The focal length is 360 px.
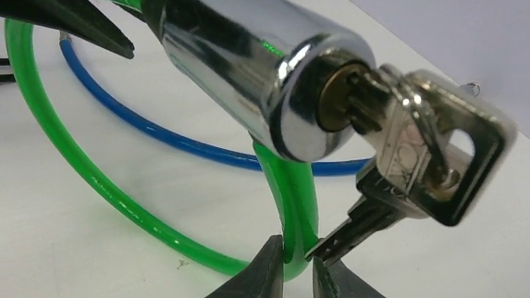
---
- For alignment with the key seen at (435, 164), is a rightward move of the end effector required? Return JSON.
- {"answer": true}
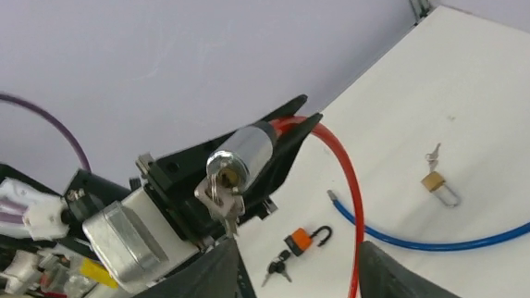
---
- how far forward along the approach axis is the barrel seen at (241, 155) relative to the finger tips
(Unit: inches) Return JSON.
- {"answer_in": 2.1}
